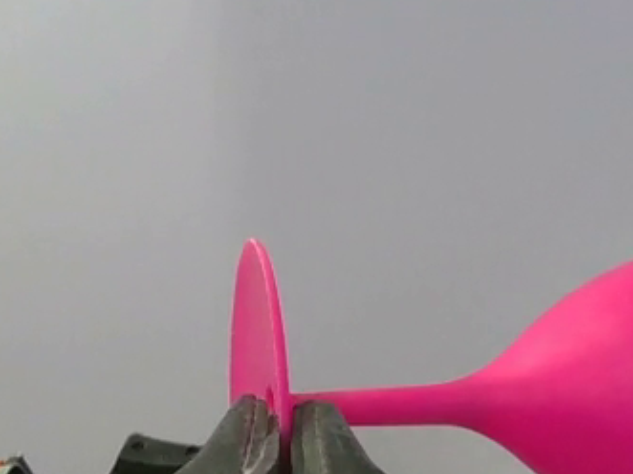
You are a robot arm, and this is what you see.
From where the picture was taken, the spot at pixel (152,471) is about 386 millimeters away.
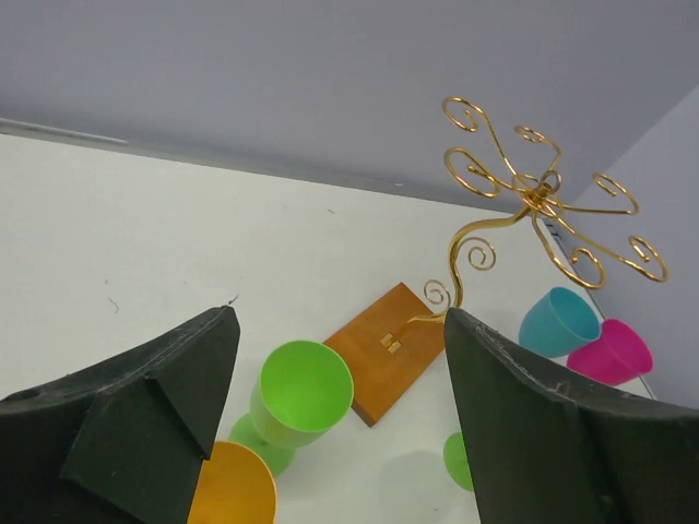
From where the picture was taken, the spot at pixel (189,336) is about 110 millimeters away.
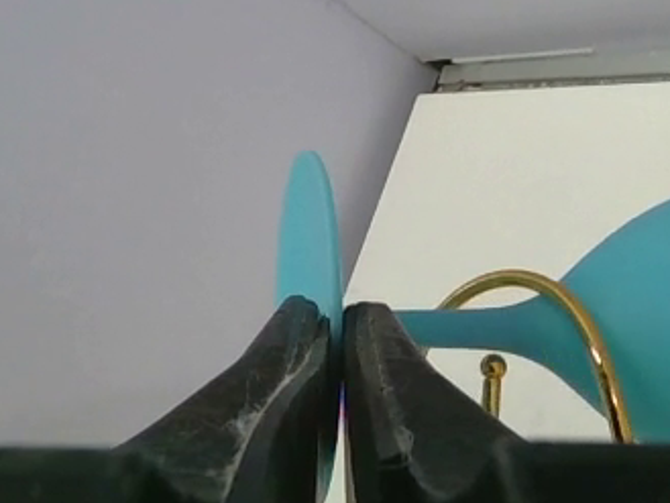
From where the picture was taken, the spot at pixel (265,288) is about 773 millimeters away.
